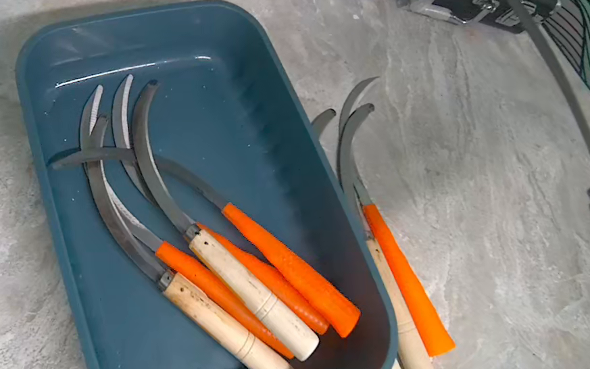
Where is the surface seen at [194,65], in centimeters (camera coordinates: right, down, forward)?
(-11.0, -12.2, 47.9)

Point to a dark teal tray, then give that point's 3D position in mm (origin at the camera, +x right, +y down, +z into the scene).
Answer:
(191, 41), at (-110, -142, 464)

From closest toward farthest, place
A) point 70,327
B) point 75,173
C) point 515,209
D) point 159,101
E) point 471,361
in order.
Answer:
1. point 70,327
2. point 75,173
3. point 159,101
4. point 471,361
5. point 515,209

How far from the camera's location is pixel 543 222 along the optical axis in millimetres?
636

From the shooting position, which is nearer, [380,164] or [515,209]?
[380,164]

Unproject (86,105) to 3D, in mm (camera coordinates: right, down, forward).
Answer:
(-204, -71, 407)

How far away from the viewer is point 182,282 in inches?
15.57

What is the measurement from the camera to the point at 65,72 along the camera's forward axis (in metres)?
0.395

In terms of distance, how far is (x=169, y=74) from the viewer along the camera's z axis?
18.20 inches

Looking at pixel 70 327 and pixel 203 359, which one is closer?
pixel 70 327

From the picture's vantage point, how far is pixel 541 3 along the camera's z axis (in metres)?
0.683

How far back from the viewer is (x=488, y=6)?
2.212 ft

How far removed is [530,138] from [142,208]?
1.673ft

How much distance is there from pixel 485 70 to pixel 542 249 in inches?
8.76

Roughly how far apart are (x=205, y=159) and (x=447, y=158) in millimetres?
297

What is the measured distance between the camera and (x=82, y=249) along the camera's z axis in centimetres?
37.5

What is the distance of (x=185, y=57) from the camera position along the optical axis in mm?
472

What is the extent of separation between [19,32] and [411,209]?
453 mm
